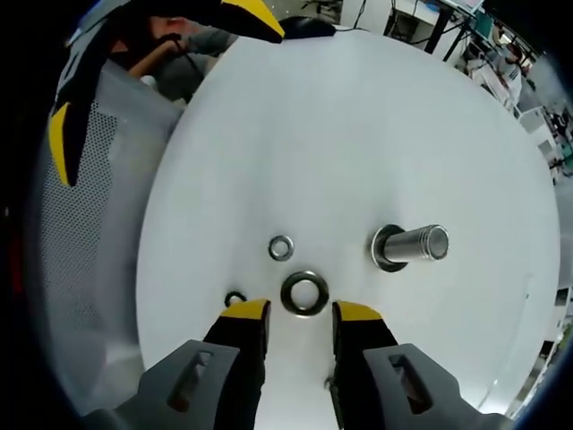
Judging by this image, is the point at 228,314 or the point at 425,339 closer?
the point at 228,314

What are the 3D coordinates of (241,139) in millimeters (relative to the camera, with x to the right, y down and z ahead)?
(-48, -73, 160)

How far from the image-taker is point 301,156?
6.04 inches

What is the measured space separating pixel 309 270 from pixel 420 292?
0.100 meters

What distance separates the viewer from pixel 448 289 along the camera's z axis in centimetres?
12.4

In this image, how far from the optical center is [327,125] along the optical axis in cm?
15.9

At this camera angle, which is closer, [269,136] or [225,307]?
[225,307]

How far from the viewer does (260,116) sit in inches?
6.47

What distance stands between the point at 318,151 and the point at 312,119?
3.7 centimetres

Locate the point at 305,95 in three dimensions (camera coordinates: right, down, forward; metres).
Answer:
(0.013, -0.129, 0.168)

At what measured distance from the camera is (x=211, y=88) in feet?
0.588

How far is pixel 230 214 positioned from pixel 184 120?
0.438 ft

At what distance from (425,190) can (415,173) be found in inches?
0.72

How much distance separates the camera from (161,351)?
0.399 feet

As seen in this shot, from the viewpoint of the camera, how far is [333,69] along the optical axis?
17.8 centimetres

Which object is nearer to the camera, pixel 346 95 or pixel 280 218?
pixel 280 218

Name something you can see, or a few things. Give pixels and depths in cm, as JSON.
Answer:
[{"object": "large washer", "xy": [304, 294], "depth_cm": 13.2}]

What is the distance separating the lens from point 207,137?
163mm
